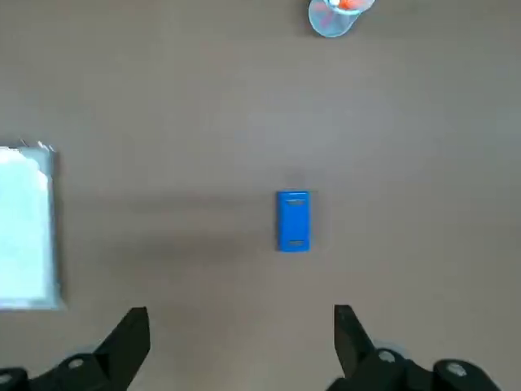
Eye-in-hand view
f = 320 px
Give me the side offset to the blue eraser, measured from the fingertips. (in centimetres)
6.5cm right, more or less.
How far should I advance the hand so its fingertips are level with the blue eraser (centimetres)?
Still 40.1cm.
